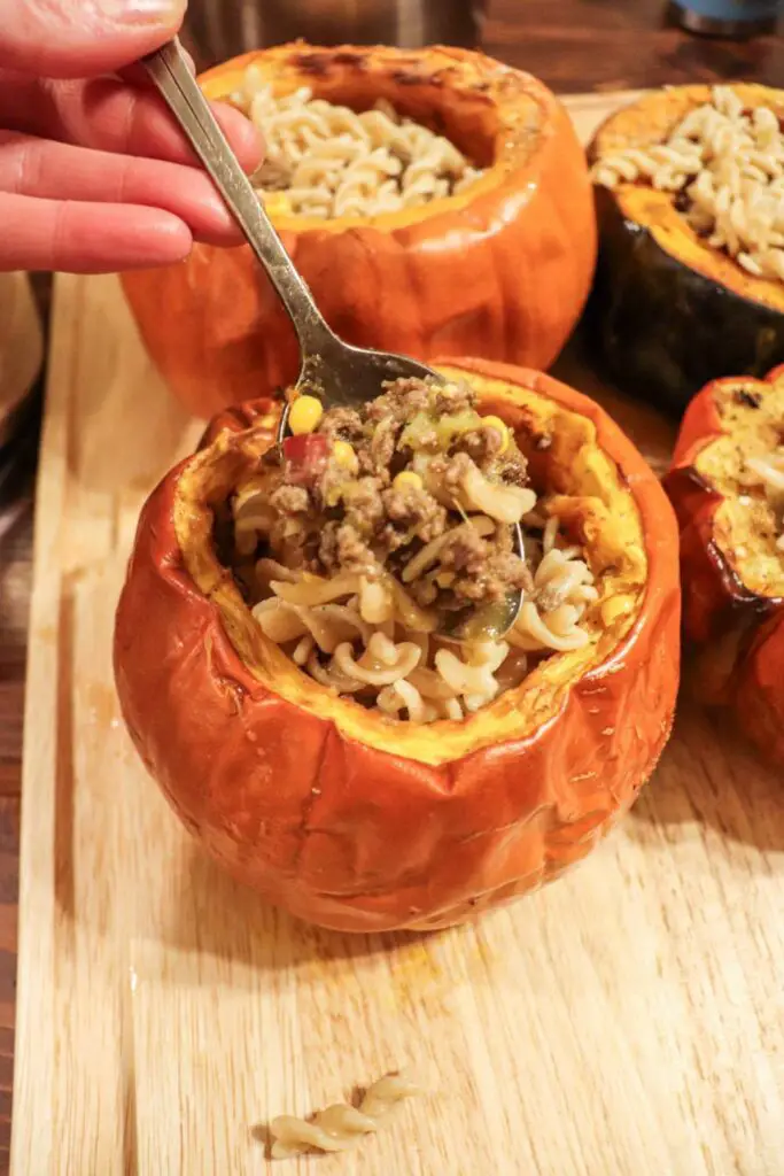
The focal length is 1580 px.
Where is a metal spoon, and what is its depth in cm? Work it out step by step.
Pixel: (315, 335)
Opposite edges: (155, 53), (503, 632)
Span in pixels = √((503 − 155)² + (632 − 53)²) = 676 px
Physical span ≈ 17.1 cm
Depth = focal length × physical span / span in pixels = 1580 × 17.1 / 676 = 40.0 cm
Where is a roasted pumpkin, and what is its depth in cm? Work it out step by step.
Pixel: (373, 770)
Opposite edges: (147, 760), (678, 624)
Span in pixels = √((678 − 147)² + (760 − 624)²) = 548 px
Physical span ≈ 12.2 cm
Depth = focal length × physical span / span in pixels = 1580 × 12.2 / 548 = 35.2 cm
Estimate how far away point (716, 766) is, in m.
0.418
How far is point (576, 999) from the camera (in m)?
0.379
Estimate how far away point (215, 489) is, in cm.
38.1
